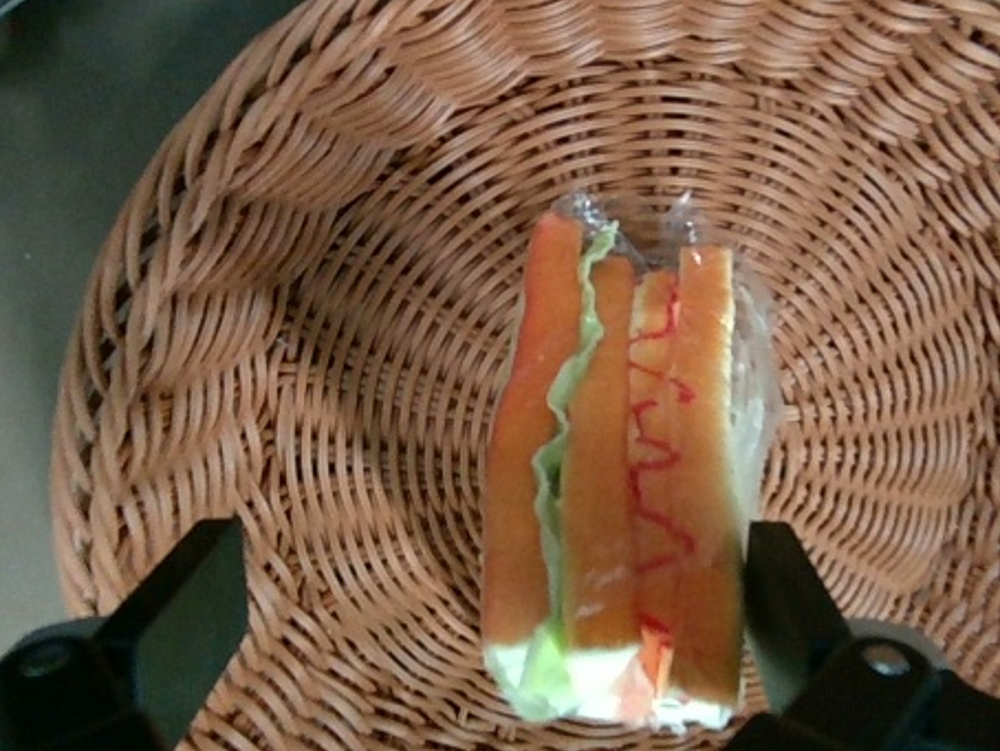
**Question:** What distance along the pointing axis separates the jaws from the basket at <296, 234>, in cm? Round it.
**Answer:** 6 cm.

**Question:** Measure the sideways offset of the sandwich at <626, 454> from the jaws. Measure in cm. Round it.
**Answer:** 2 cm right.

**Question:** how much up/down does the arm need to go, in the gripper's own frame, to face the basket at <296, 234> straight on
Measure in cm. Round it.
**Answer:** 5 cm up.

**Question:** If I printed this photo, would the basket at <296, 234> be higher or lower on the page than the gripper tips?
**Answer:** Higher.

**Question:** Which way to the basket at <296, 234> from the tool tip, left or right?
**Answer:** Left.

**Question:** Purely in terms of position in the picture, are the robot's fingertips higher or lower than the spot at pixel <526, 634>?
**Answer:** Higher.

